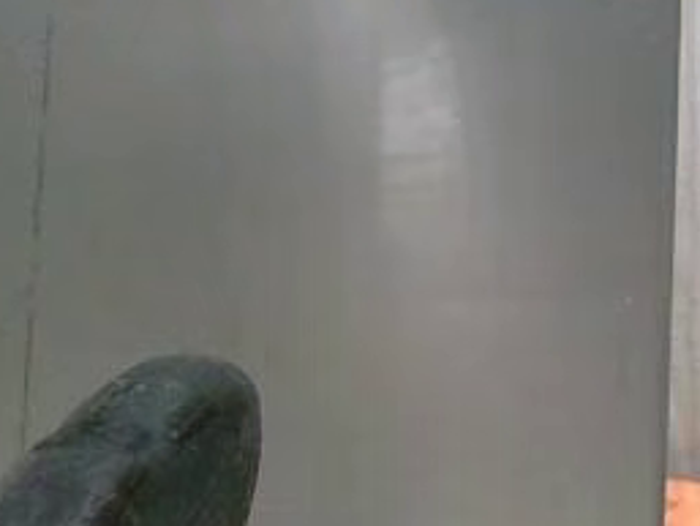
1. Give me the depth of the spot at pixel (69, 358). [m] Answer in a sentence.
I'd say 0.664 m.
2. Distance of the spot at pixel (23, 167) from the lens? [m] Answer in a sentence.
The depth is 0.617 m.
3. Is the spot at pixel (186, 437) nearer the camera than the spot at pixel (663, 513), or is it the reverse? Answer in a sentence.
It looks like the spot at pixel (186, 437) is nearer.
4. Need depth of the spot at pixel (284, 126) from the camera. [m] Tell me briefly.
Roughly 0.574 m.
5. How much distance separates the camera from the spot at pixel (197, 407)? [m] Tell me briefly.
Roughly 0.087 m from the viewpoint.
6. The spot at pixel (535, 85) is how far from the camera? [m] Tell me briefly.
Close to 0.539 m.
